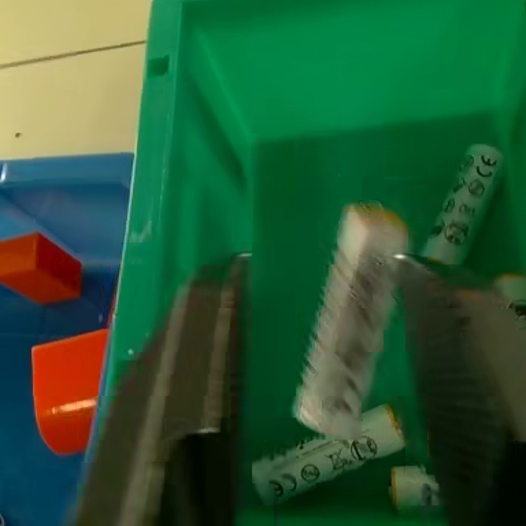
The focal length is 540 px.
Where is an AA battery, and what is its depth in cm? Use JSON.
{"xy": [371, 236], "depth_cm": 11.1}
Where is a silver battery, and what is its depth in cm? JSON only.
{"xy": [463, 208], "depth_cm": 18.1}
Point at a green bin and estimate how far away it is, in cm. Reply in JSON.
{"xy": [274, 140], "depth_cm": 21.9}
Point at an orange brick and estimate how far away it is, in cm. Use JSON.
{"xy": [28, 263], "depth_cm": 20.5}
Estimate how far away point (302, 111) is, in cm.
20.6
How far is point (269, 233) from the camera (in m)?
0.204
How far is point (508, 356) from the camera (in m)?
0.063
